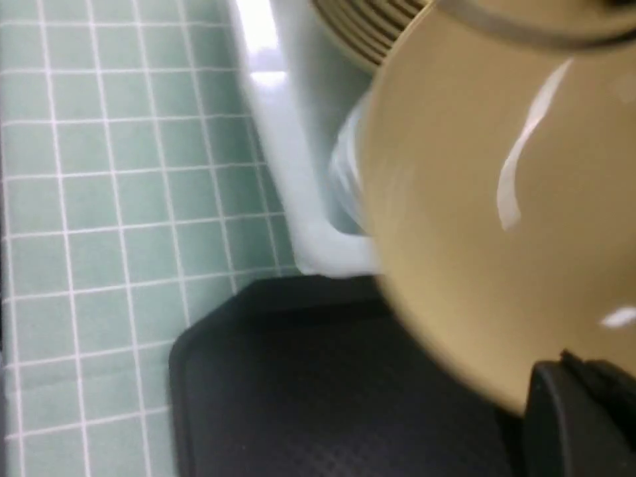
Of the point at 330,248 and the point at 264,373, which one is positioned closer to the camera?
the point at 330,248

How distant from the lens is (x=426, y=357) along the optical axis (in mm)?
495

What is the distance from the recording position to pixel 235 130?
1.754 ft

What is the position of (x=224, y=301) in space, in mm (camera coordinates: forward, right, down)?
(478, -74, 49)

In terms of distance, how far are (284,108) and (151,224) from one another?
16.2 centimetres

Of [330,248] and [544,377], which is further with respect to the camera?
[330,248]

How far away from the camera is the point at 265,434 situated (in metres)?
0.448

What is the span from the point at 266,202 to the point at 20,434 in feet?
0.808

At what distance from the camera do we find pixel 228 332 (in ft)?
1.511

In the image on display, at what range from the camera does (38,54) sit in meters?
0.522

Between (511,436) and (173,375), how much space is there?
277mm

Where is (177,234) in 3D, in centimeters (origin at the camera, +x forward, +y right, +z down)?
(48.9, -11.2, -0.3)

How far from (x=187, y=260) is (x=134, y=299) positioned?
0.049m

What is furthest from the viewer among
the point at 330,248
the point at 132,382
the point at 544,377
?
the point at 132,382

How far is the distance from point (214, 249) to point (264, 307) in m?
0.072

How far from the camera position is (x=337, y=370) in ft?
1.561

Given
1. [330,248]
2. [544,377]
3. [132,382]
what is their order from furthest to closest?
[132,382] → [330,248] → [544,377]

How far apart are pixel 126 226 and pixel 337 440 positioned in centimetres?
23.4

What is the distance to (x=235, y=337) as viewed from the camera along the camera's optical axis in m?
0.465

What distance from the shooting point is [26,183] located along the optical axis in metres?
0.478

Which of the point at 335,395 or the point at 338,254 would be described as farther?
the point at 335,395

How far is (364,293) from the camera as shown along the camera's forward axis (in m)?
0.476

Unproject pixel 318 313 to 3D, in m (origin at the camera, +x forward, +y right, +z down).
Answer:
(0.472, 0.000, 0.059)
